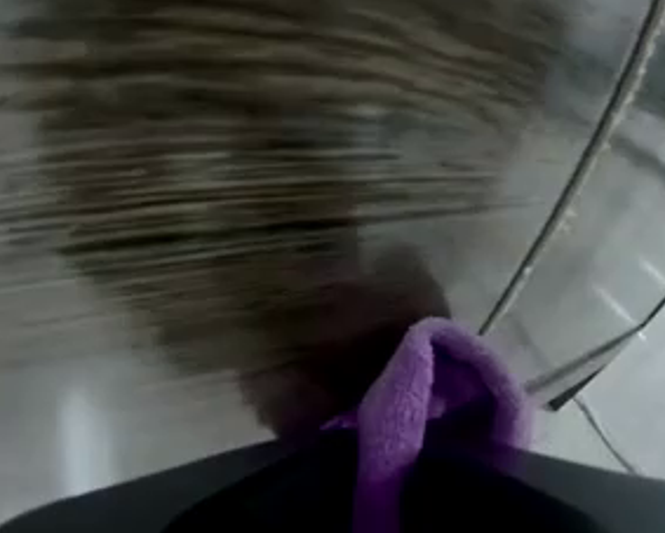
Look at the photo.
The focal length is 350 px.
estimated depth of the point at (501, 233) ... 3.6 inches
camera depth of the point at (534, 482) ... 2.4 inches
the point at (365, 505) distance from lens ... 3.5 inches
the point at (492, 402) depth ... 4.1 inches
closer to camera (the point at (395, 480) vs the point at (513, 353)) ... the point at (395, 480)
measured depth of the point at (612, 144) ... 3.2 inches
